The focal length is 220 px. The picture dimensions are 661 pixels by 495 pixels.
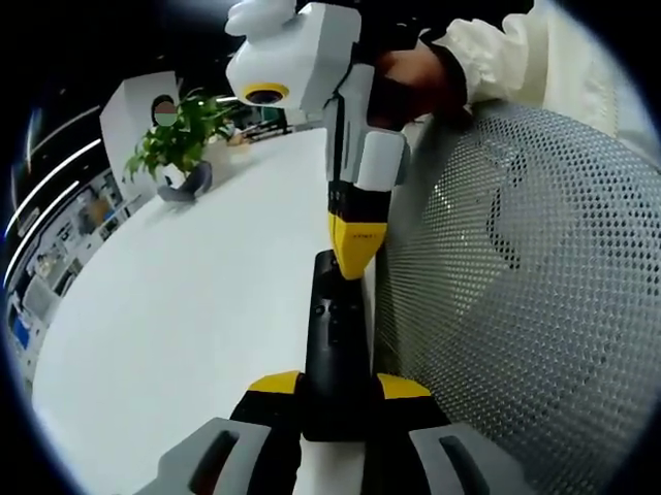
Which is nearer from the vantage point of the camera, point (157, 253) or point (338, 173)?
point (338, 173)

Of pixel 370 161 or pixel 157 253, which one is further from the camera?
pixel 157 253

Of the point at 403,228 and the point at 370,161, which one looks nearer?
the point at 370,161

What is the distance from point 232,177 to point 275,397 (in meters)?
0.633

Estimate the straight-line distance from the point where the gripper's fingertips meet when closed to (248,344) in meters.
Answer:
0.071

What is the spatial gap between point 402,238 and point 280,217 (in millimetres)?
176

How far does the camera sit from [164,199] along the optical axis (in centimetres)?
40.0

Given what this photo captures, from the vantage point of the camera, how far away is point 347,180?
10.4cm

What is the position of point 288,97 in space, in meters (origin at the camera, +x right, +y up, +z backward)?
(-0.033, 0.105, -0.104)

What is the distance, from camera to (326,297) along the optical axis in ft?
0.473

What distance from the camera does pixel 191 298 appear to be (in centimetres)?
19.1

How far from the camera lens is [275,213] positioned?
11.89 inches

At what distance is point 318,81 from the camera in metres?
0.089

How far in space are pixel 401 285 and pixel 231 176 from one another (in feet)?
2.004

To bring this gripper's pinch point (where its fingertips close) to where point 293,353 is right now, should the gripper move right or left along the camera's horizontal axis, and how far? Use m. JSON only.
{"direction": "left", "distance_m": 0.030}

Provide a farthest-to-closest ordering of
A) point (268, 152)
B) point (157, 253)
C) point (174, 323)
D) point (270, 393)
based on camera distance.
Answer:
point (268, 152)
point (157, 253)
point (174, 323)
point (270, 393)

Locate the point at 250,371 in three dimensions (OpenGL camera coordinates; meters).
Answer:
(-0.063, -0.074, -0.129)

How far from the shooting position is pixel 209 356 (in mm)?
139

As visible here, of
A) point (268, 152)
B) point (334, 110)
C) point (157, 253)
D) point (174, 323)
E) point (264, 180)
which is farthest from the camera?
point (268, 152)

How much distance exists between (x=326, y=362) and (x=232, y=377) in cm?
7.7

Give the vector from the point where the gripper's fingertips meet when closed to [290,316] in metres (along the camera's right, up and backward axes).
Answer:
(-0.037, 0.011, -0.038)

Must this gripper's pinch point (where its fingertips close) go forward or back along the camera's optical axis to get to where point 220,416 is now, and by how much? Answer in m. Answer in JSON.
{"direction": "back", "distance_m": 0.022}

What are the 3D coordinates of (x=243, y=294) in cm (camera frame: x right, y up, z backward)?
(-9.1, -2.7, -18.7)

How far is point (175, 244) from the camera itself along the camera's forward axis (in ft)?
0.967

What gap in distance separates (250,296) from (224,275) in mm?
54

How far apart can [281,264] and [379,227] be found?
4.93 inches

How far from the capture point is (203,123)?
0.420 m
